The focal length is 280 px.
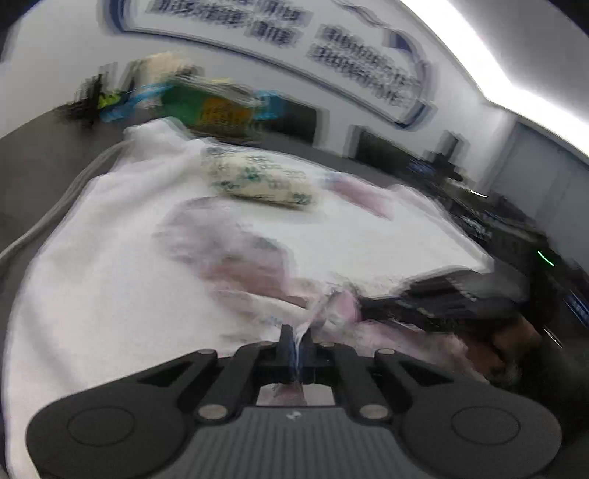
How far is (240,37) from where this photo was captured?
5.853 feet

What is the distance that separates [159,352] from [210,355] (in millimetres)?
86

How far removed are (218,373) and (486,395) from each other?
87mm

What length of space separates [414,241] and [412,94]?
3.158 metres

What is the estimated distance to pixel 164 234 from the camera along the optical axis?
252 millimetres

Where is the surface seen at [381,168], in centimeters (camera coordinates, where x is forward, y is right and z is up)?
(182.4, 61.7, 72.1)

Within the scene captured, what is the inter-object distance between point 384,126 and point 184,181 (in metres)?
3.203

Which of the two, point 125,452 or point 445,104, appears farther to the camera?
point 445,104

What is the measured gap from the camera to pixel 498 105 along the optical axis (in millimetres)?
2868

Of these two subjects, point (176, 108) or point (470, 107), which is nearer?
point (176, 108)

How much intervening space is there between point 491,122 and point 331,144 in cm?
293.7

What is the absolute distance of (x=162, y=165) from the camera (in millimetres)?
335

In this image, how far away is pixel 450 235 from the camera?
722 millimetres

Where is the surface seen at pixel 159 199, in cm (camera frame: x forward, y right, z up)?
(29.7, -16.6, 8.3)

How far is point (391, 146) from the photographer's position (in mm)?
1814

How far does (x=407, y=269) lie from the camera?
0.406 meters

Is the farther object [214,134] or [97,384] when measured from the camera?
[214,134]

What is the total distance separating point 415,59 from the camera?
7.543 feet

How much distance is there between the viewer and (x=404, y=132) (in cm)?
296.8

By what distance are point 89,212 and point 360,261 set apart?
0.330m

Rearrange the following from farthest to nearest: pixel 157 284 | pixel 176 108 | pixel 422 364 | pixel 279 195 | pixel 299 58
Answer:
pixel 299 58
pixel 176 108
pixel 279 195
pixel 157 284
pixel 422 364

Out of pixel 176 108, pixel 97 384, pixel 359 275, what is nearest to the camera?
pixel 97 384

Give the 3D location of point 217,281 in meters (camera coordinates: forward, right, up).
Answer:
(0.225, -0.067, -0.011)
